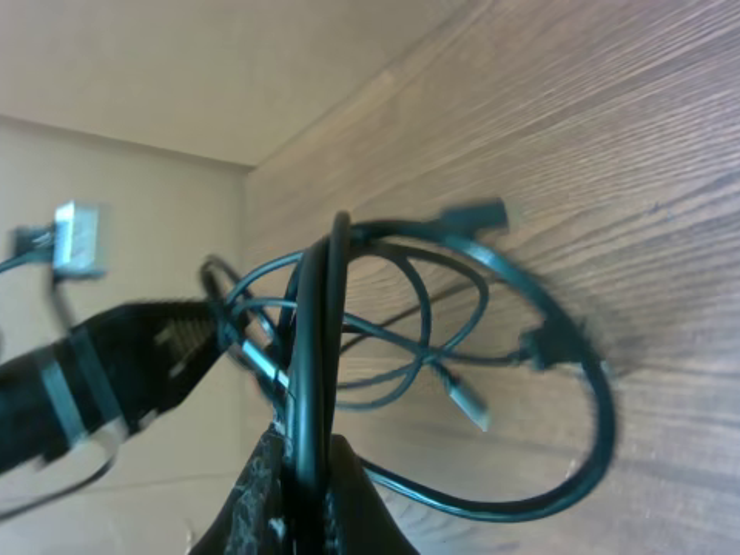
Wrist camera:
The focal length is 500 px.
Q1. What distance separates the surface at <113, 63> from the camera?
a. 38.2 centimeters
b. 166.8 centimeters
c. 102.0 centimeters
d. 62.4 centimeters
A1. d

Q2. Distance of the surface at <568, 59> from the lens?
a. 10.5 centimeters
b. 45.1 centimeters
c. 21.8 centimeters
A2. b

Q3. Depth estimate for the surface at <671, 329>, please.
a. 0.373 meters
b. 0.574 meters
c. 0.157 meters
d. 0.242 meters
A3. a

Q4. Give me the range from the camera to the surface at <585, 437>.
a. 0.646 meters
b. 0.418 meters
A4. b

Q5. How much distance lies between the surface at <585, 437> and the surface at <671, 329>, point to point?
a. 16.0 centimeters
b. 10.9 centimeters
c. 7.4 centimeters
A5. b

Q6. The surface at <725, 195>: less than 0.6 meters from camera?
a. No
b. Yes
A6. b

